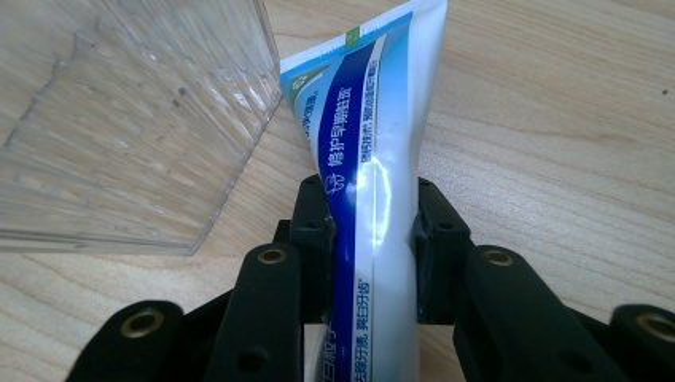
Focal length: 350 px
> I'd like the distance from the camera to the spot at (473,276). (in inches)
approximately 2.7 in
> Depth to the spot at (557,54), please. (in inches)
approximately 5.1 in
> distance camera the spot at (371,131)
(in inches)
approximately 3.2 in
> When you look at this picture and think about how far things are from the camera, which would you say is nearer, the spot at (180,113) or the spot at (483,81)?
the spot at (180,113)
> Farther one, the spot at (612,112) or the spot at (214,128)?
the spot at (612,112)
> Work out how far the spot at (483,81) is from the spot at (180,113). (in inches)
approximately 4.2 in
